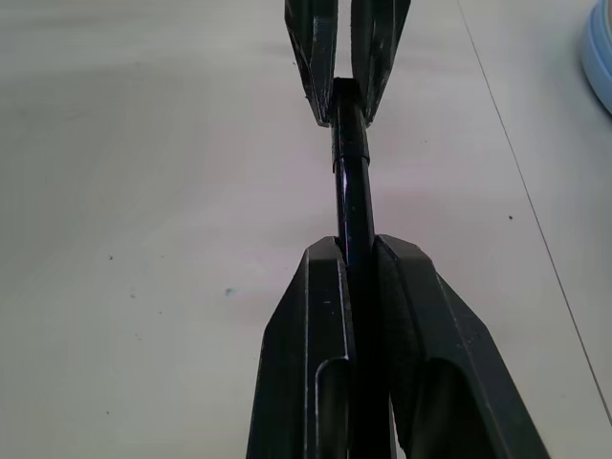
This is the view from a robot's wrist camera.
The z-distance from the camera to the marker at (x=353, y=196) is 0.097 m.
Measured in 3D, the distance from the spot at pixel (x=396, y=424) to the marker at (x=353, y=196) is 0.053 m.
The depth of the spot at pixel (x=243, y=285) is 0.198 m.
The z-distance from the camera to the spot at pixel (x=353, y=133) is 0.105 m.
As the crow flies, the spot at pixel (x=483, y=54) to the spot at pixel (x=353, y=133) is 0.280 m.
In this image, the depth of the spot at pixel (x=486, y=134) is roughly 0.287 m.
